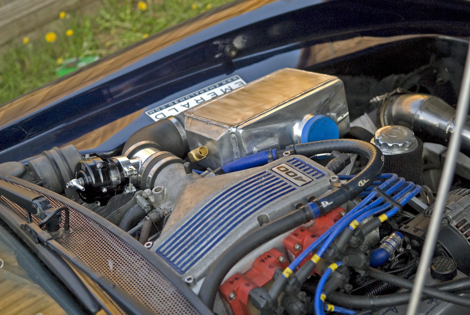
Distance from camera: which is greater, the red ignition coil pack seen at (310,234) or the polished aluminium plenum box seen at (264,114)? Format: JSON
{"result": "polished aluminium plenum box"}

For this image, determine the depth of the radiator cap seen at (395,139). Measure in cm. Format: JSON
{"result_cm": 114.7}

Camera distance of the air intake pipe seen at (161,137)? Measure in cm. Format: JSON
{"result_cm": 118.9}

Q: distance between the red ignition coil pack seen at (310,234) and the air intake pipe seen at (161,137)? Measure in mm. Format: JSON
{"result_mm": 374}

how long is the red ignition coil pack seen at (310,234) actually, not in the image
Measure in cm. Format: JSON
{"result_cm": 10.1}

